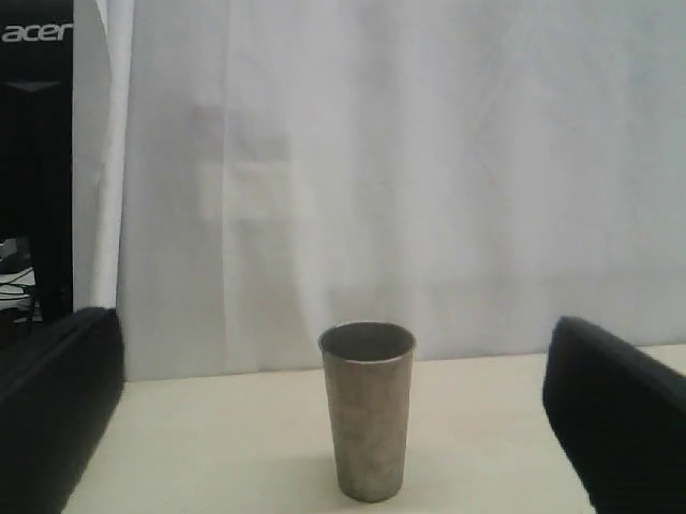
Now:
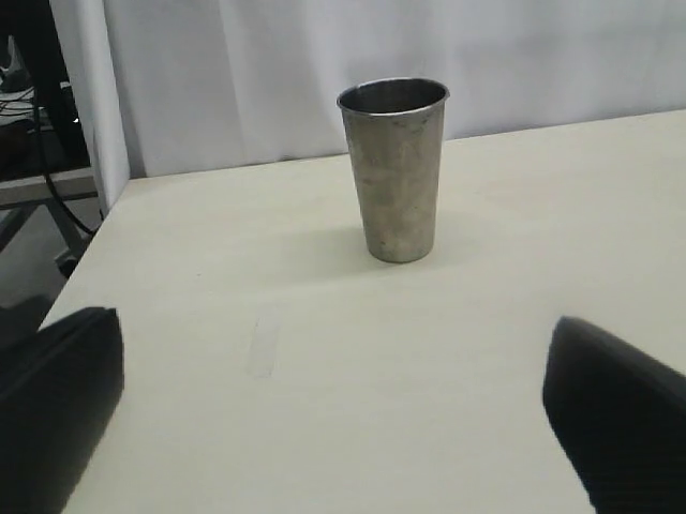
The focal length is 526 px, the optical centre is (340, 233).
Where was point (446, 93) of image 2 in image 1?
[414, 343]
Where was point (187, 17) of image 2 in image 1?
[192, 245]
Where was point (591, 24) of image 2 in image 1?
[540, 270]
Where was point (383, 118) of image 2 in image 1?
[358, 365]
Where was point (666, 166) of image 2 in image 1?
hidden
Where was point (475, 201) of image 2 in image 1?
[443, 433]
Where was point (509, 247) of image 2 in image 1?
[475, 491]
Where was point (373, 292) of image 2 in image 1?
out of view
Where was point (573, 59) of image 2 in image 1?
[528, 297]
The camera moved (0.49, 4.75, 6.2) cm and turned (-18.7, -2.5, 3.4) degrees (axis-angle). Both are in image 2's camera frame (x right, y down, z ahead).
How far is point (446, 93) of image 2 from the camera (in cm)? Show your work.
Match in image 1: (414, 343)
Lens distortion: small
With the camera's turn undone = (414, 343) rotated by (18.7, 2.5, -3.4) degrees = (438, 164)
Parallax in y = 164 - 93 = 71 px
Pixels from centre = 164 - 233 = -69 px
Depth = (focal length * move down - pixels from centre * move ahead) / parallax = (526 * 4.75 - (-69) * 6.2) / 71 = (2498.5 - (-427.8)) / 71 = 2926.3 / 71 = 41.2 cm
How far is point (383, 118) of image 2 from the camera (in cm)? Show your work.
Match in image 1: (358, 365)
Lens distortion: small
With the camera's turn undone = (358, 365) rotated by (18.7, 2.5, -3.4) degrees = (383, 189)
Parallax in y = 189 - 118 = 71 px
Pixels from centre = 189 - 233 = -44 px
Depth = (focal length * move down - pixels from centre * move ahead) / parallax = (526 * 4.75 - (-44) * 6.2) / 71 = (2498.5 - (-272.8)) / 71 = 2771.3 / 71 = 39.0 cm
